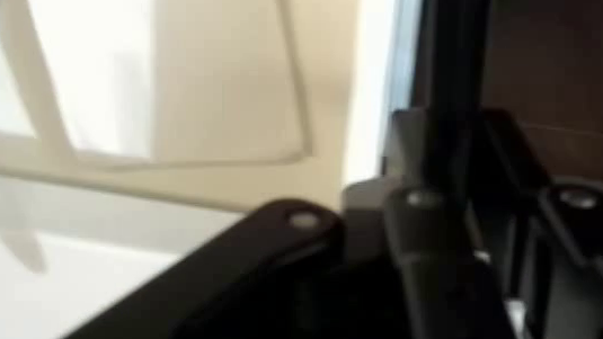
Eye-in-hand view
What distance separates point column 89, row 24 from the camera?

I'd say 16.3 inches.

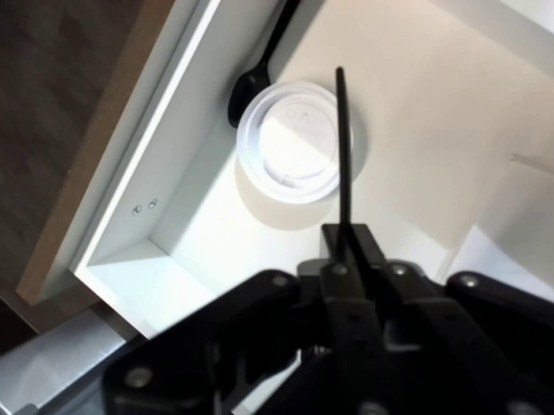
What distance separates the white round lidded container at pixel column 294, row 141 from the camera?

I'd say 13.2 inches.

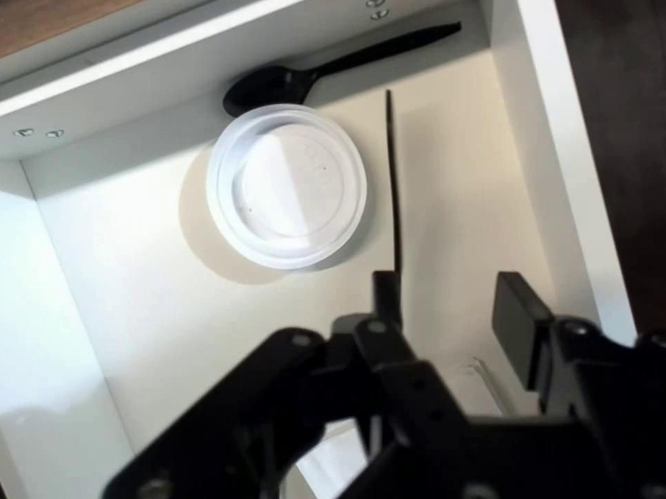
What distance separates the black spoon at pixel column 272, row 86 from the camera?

I'd say 11.3 inches.

